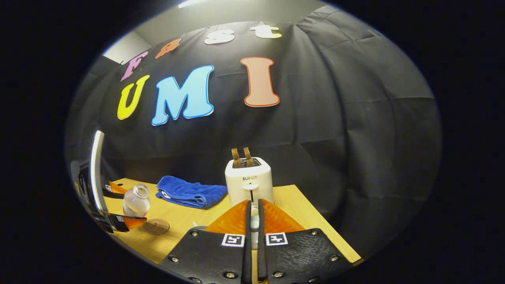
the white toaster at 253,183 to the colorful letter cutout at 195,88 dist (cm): 53
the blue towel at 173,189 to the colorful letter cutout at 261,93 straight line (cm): 63
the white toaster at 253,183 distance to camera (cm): 29
